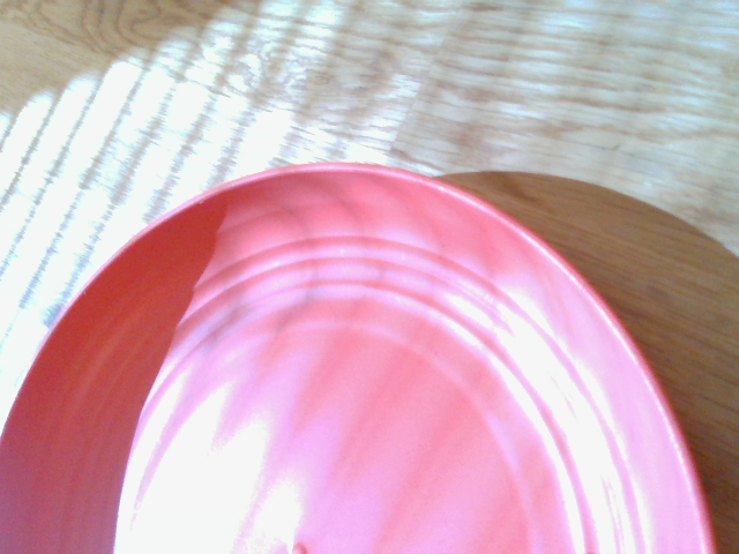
Give the depth of point 477,529 relative to the camera. Measure in mm. No need to be exact.
approximately 167 millimeters
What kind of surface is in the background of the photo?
A wood-grain surface
Find which of the plate near 370,382 and point 719,510 lies farther from the camera.
the plate near 370,382
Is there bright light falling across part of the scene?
Yes, bright streaks of light fall across part of the scene.
Give me the range from the camera to point 405,476. Measure in mm. No need to be exact.
approximately 177 millimeters
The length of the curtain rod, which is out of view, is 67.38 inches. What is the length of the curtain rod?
67.38 inches
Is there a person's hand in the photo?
No, there isn't.
